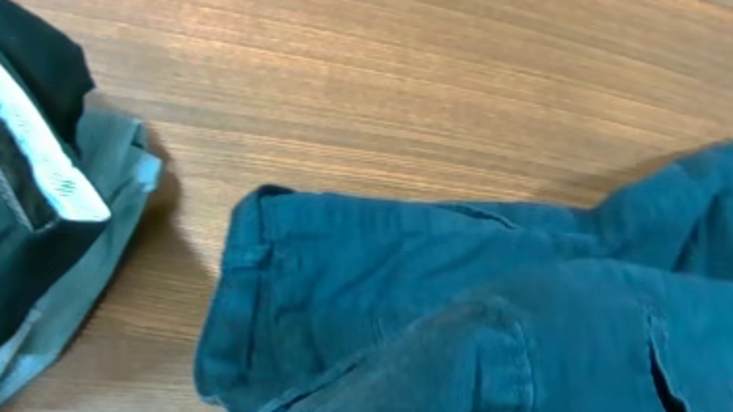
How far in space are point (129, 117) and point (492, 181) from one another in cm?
23.1

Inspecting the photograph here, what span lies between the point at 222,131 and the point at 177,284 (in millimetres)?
104

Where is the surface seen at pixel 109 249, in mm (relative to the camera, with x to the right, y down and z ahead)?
(-136, 24, 359)

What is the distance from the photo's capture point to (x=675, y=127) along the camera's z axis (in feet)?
1.616

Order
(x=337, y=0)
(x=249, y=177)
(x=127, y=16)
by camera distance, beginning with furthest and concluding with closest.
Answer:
(x=337, y=0) > (x=127, y=16) > (x=249, y=177)

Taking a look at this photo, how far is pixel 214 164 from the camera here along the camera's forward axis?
408 millimetres

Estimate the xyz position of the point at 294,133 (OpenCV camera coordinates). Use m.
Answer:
(-0.045, -0.047, 0.427)

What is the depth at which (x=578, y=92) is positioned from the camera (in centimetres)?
48.7

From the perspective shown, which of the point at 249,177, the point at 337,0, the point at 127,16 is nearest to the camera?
the point at 249,177

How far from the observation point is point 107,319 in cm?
35.9

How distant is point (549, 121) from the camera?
47.0 cm

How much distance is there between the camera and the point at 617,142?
474 mm

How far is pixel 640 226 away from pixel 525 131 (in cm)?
10.9

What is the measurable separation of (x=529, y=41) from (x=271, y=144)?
0.226 meters

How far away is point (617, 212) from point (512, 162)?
8.2 cm

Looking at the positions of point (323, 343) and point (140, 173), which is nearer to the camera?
point (323, 343)

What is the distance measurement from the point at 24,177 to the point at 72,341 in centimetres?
12.2

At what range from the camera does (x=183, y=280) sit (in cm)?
37.4

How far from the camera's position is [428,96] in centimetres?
45.9

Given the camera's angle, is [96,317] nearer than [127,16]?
Yes

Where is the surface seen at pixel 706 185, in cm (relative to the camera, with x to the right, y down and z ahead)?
(25.7, -1.6, 44.9)

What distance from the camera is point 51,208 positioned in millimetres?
263

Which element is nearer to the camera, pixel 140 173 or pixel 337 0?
pixel 140 173
